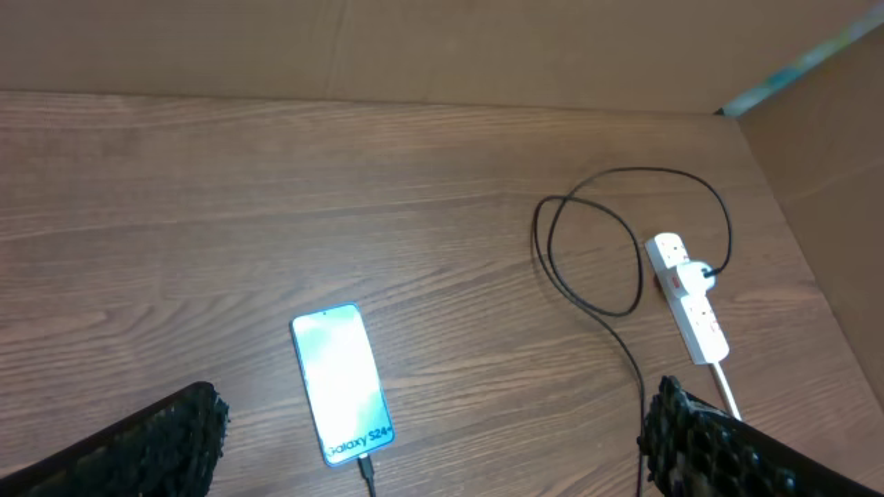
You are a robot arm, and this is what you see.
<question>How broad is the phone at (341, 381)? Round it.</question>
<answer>Around 3 inches</answer>
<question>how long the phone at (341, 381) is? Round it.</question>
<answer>Around 6 inches</answer>
